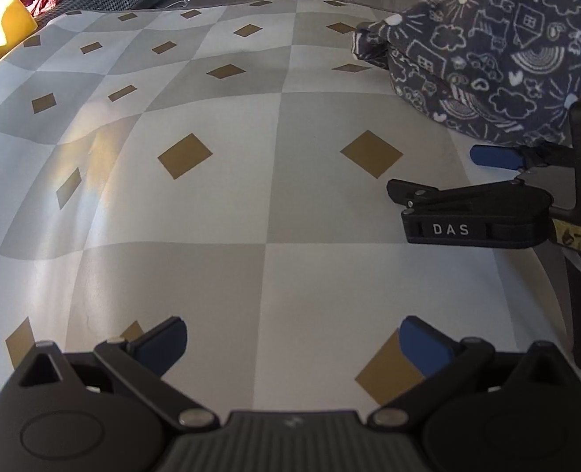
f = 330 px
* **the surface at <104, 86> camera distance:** 18in
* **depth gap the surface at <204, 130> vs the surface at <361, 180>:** 2in
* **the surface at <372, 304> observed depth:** 8in
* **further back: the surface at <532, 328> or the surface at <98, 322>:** The surface at <98, 322>
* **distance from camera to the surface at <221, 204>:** 10in
